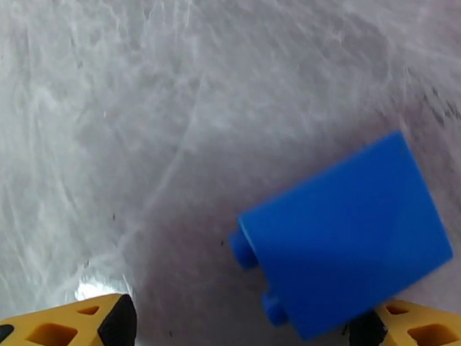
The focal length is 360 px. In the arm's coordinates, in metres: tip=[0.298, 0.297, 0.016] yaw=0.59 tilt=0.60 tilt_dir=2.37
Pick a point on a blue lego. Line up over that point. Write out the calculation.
Blue lego: pixel (348, 238)
Spot straight below the gripper: (250, 303)
Gap right in the picture ≈ 0.024 m
Gap up in the picture ≈ 0.025 m
Picture right, in the arm's axes = (cos(yaw), sin(yaw)) = (cos(0.59), sin(0.59)) = (0.831, 0.556)
Picture up, in the arm's axes = (-sin(yaw), cos(yaw)) = (-0.556, 0.831)
Move = gap right × picture right + gap up × picture up = 0.024 × (0.831, 0.556) + 0.025 × (-0.556, 0.831) = (0.006, 0.034) m
New position = tip + move = (0.298, 0.297) + (0.006, 0.034) = (0.304, 0.331) m
Distance to move = √(0.006² + 0.034²) = 0.035 m
Lined up before moving (within 0.02 m)? 0.035 ≥ 0.02, so no
